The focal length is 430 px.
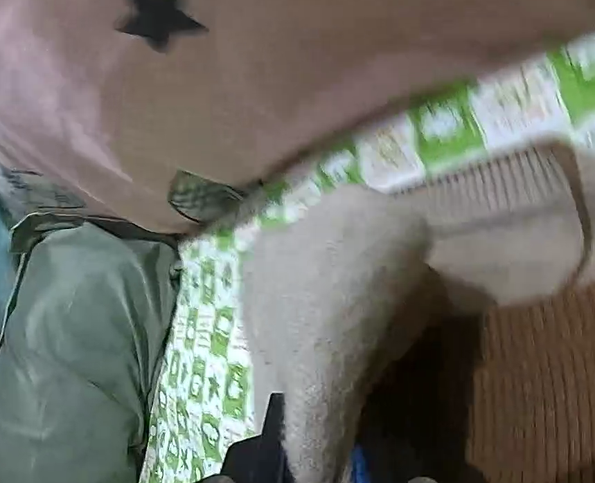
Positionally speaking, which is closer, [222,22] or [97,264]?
[222,22]

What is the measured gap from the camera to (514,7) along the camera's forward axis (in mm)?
146

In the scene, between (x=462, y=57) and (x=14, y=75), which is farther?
(x=14, y=75)

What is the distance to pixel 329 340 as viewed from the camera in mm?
104

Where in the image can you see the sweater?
[328, 311]

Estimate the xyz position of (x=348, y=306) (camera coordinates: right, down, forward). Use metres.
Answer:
(0.013, 0.017, 0.109)

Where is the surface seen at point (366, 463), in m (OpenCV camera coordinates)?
(0.015, 0.047, 0.082)

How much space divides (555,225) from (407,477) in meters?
0.114

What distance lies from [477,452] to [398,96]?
0.180 m

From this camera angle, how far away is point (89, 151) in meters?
0.326

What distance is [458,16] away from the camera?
0.161 meters

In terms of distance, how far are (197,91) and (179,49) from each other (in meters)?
0.036

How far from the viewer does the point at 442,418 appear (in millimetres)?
140

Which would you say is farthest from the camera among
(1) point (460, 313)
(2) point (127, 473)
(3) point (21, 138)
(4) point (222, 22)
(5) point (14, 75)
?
(2) point (127, 473)

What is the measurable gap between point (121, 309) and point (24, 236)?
25.8cm

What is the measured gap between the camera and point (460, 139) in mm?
190

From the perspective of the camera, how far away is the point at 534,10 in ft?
0.467

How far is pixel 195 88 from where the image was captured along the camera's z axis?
0.240 metres
